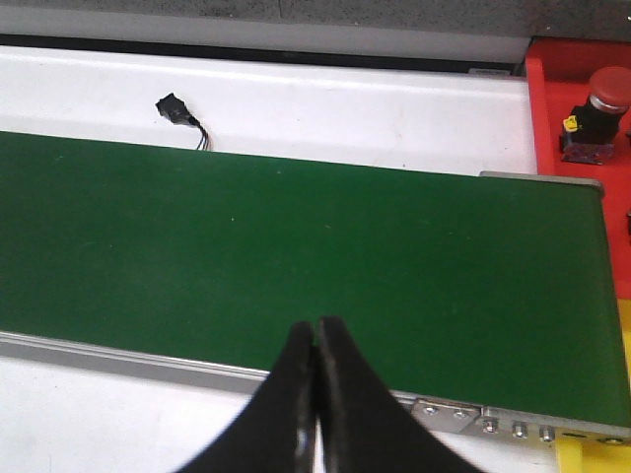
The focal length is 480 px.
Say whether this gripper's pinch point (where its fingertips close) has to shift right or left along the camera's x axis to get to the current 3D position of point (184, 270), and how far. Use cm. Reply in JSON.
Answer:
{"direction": "left", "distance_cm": 8.5}

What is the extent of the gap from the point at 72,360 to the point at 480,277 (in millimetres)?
266

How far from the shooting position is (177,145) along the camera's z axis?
44.3cm

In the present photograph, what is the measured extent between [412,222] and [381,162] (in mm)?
122

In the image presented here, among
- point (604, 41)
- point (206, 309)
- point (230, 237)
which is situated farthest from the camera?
point (604, 41)

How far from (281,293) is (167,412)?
0.401ft

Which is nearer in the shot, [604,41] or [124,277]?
[124,277]

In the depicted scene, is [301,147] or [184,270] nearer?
[184,270]

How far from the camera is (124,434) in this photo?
0.322m

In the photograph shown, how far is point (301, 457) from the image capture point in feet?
0.208

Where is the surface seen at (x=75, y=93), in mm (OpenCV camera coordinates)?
(-243, -133, 486)

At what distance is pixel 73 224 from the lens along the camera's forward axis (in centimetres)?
32.6

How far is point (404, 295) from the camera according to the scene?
28.7cm

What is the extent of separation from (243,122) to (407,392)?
29.4cm

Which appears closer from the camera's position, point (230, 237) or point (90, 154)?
point (230, 237)

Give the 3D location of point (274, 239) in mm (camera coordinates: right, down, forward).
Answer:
(-29, 9, 311)

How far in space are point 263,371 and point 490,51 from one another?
35.3 centimetres

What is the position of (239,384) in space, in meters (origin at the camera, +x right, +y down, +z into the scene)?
(-0.049, 0.097, 0.296)

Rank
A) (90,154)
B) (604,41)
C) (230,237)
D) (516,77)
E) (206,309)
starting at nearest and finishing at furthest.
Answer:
1. (206,309)
2. (230,237)
3. (90,154)
4. (604,41)
5. (516,77)

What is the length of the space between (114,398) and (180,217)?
134 mm

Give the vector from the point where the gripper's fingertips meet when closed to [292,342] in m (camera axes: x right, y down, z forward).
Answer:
(-0.006, -0.008, -0.017)

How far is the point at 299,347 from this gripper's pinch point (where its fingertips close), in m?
0.022

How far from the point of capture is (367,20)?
425mm

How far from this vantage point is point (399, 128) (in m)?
0.439

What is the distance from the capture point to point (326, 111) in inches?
17.94

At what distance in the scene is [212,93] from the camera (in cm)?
47.7

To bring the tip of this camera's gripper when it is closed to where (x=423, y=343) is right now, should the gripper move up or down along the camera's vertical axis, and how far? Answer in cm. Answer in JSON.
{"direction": "down", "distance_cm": 3.4}
